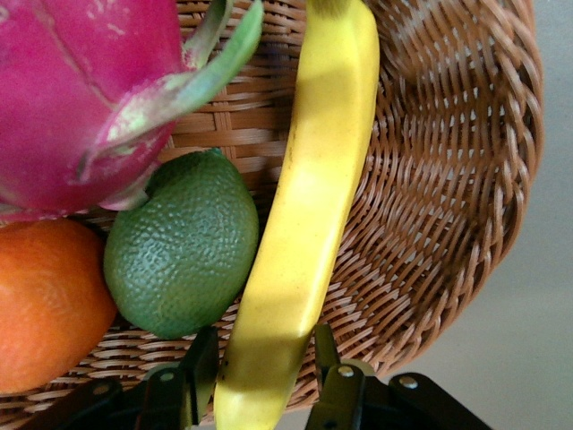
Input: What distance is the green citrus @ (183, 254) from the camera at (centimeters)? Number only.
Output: 13.6
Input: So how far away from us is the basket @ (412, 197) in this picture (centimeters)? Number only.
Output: 18.1
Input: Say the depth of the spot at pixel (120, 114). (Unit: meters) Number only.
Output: 0.088
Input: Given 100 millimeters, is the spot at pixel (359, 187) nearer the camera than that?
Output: No.
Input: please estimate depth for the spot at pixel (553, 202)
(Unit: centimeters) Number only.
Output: 22.1
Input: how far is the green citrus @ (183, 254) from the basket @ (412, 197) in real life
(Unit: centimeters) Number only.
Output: 11.7
